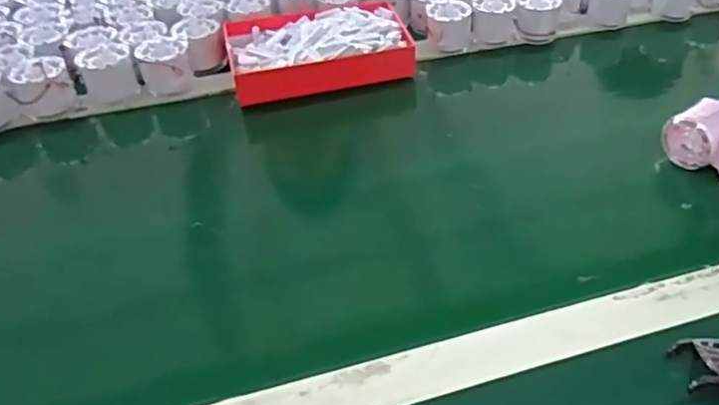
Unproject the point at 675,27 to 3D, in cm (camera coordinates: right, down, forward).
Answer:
(45.1, -24.9, 83.5)

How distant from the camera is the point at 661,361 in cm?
42.9

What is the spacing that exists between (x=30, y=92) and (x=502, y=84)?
1.841 ft

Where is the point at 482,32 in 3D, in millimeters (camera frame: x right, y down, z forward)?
(159, -219, 780)

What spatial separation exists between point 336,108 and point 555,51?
0.317 m

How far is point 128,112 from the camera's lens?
767mm

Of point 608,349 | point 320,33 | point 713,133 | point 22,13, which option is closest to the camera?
point 608,349

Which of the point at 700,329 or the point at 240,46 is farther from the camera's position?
the point at 240,46

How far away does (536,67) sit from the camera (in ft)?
2.698

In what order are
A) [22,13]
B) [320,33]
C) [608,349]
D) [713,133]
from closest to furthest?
[608,349], [713,133], [320,33], [22,13]

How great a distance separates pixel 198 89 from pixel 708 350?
588mm

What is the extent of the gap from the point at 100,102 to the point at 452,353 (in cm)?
51.6

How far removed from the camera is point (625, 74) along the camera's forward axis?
2.833 ft

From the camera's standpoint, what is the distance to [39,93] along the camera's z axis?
702 millimetres

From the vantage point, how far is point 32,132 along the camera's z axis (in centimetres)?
74.2

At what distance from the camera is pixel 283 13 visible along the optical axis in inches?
32.66

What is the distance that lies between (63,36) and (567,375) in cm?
68.2

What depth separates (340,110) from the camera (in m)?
0.774

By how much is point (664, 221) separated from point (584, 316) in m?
0.630

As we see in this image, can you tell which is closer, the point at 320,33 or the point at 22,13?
the point at 320,33

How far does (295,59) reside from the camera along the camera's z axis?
2.363ft

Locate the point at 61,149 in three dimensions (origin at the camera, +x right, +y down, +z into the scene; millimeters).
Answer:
(-340, -64, 765)

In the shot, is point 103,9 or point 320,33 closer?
point 320,33
